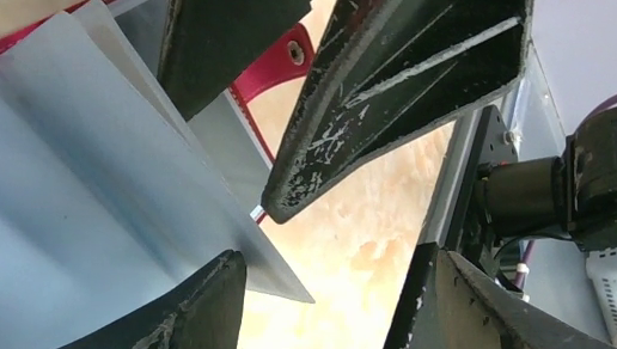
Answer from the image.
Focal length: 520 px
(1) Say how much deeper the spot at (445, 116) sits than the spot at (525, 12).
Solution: approx. 2.1 cm
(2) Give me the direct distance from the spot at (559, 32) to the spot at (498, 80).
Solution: approx. 55.8 cm
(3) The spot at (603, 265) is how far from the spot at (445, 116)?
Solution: approx. 64.9 cm
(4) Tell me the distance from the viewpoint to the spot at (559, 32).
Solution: approx. 61.5 cm
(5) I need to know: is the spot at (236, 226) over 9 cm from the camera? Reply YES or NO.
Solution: YES
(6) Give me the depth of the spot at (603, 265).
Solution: approx. 66.4 cm
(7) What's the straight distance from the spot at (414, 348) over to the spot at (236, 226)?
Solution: approx. 20.3 cm
